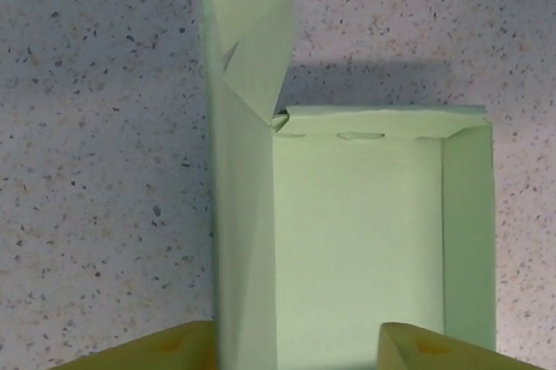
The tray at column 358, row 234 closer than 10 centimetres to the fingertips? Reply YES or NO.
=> NO.
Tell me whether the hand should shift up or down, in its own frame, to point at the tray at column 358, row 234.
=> Down.
